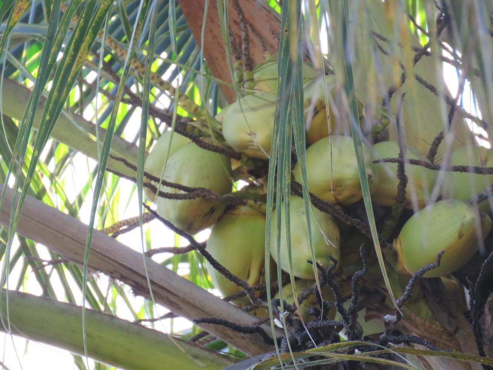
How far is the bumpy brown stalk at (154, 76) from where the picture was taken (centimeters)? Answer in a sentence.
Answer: The distance from the camera to the bumpy brown stalk at (154, 76) is 188.3 cm.
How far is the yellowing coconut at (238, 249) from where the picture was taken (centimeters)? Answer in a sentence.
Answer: The distance from the camera to the yellowing coconut at (238, 249) is 199.6 cm.
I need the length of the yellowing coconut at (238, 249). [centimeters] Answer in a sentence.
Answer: A ruler laid along the yellowing coconut at (238, 249) would read about 23.0 cm.
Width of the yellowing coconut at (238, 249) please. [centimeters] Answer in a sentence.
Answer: The physical width of the yellowing coconut at (238, 249) comes out to 13.8 cm.
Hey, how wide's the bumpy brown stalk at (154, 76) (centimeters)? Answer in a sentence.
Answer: The breadth of the bumpy brown stalk at (154, 76) is about 2.7 cm.
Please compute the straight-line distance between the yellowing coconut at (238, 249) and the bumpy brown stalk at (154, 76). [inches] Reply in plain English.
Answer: Straight-line distance, the yellowing coconut at (238, 249) to the bumpy brown stalk at (154, 76): 17.9 in.
